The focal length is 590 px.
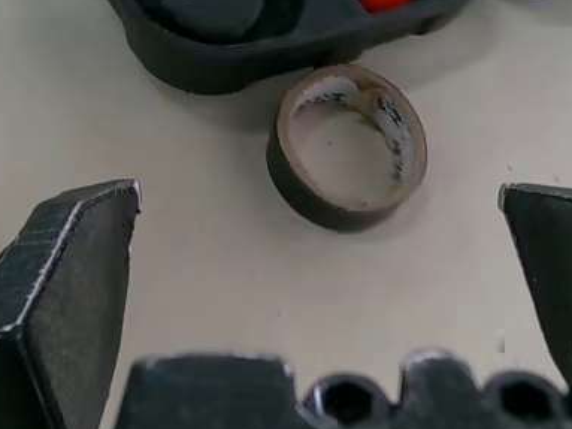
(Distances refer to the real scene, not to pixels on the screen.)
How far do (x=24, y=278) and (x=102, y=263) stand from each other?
17mm

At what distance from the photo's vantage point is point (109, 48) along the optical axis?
192 mm

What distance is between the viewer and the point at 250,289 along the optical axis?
0.561 ft

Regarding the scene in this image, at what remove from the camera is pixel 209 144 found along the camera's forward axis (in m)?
0.187

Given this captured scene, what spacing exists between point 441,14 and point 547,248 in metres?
0.125

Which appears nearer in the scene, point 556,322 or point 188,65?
point 556,322

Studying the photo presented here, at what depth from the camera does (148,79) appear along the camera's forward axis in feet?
0.626

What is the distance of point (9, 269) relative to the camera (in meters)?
0.066

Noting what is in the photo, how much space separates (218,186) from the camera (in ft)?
0.596

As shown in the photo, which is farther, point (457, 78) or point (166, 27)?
point (457, 78)

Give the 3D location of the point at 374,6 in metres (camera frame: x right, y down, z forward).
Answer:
(0.030, -0.070, 0.197)

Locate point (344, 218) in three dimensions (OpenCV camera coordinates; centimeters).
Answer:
(1.7, 0.1, 17.7)

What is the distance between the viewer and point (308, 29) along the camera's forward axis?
7.18 inches

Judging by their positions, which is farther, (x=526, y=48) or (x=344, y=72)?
(x=526, y=48)

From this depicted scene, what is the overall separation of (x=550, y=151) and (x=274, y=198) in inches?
4.08

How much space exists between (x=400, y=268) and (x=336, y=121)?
5.1 cm

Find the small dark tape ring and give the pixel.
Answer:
(348,145)

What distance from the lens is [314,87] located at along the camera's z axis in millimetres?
183
